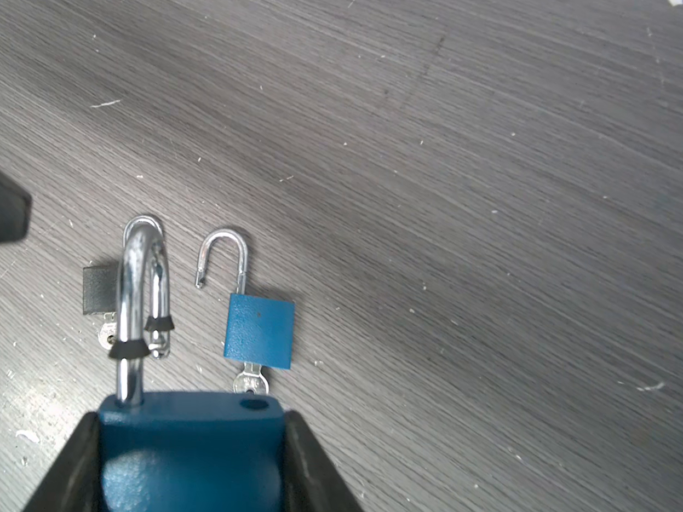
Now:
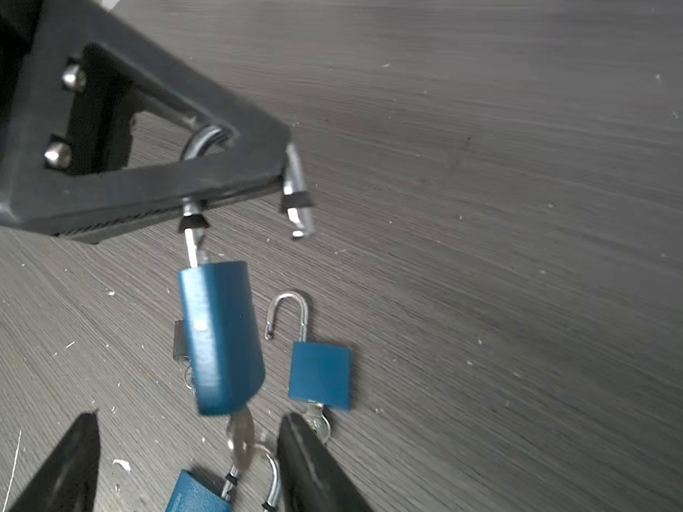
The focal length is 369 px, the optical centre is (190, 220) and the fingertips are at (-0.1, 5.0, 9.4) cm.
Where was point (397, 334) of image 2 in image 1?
[342, 279]
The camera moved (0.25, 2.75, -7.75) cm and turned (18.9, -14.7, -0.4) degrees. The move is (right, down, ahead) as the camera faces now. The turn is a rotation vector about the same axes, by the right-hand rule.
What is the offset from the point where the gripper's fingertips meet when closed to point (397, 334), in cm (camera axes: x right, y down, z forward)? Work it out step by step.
Same point in image 1: (342, 279)
Lens distortion: small
With the camera's turn undone = (342, 279) rotated by (-18.9, 14.7, 0.4) degrees = (500, 443)
Shift in y = 443 - 334 = 109 px
Pixels from centre = 443 - 220 = 223 px
Depth = (focal length * move down - pixels from centre * move ahead) / shift = (369 * 2.75 - 223 * (-7.75)) / 109 = (1014.75 - (-1728.25)) / 109 = 2743 / 109 = 25.2 cm
Right of the camera: about 14.3 cm
Down from the camera: about 7.3 cm
Offset = (right, down, depth) - fingertips = (14.3, 7.3, 25.2) - (-0.1, 5.0, 9.4) = (14.4, 2.3, 15.8) cm
If I closed now, would that point be between the fingertips? no
